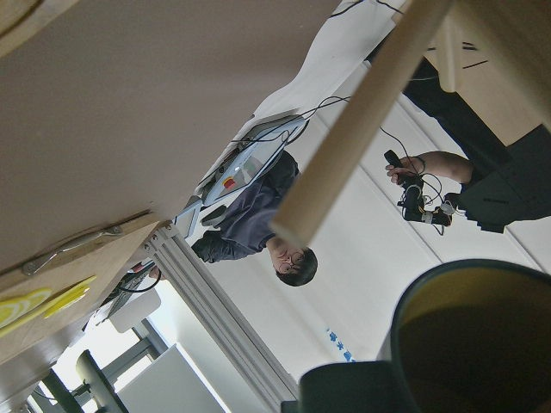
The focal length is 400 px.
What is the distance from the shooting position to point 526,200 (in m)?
0.917

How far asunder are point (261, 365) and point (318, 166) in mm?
562

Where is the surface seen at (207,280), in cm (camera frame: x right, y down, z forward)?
(-10.4, 10.9, 61.2)

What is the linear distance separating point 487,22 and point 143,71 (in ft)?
0.737

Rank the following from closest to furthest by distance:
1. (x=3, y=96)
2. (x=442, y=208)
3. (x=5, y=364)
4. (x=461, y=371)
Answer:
(x=461, y=371), (x=3, y=96), (x=5, y=364), (x=442, y=208)

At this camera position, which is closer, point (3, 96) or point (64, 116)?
point (3, 96)

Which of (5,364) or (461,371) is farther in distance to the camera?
(5,364)

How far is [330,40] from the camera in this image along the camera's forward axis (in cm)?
76.2

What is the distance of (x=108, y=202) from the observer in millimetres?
417

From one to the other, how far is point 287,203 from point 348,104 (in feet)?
0.089

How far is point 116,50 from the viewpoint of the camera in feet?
0.767

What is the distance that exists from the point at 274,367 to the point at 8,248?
39.1cm

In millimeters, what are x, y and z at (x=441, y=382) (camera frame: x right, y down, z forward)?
(69, 73, 167)

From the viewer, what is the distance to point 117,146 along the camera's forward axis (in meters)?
0.330

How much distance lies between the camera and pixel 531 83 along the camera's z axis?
10.0cm

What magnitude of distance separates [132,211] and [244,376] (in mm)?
306

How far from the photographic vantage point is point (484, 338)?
0.152 meters

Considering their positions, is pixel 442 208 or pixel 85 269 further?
pixel 442 208

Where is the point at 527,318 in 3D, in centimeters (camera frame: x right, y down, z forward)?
(8.9, 3.9, 14.2)

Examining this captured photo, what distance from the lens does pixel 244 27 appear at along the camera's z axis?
309 mm

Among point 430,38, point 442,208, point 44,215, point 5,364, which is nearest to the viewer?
point 430,38

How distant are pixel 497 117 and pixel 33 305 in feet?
3.077

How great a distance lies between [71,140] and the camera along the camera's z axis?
278 mm
